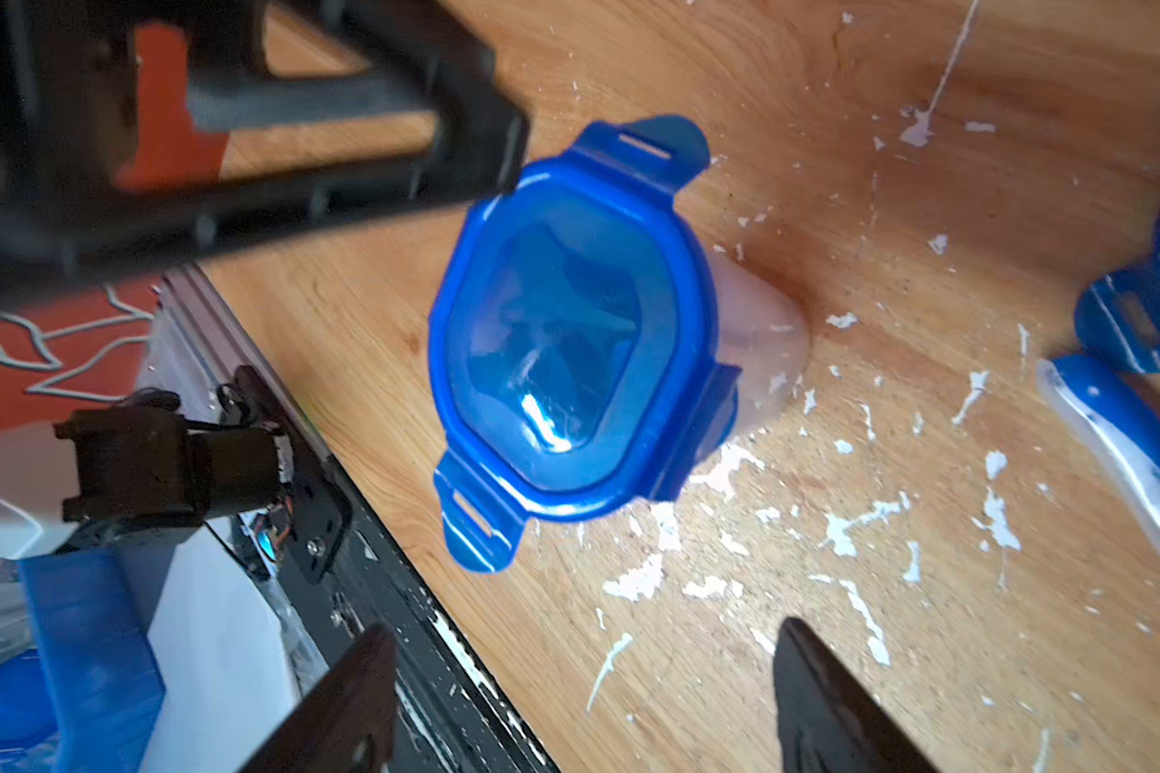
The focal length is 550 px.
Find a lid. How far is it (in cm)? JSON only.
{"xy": [584, 393], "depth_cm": 12.7}
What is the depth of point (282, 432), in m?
0.45
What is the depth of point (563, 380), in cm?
13.0
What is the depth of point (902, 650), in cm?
21.7
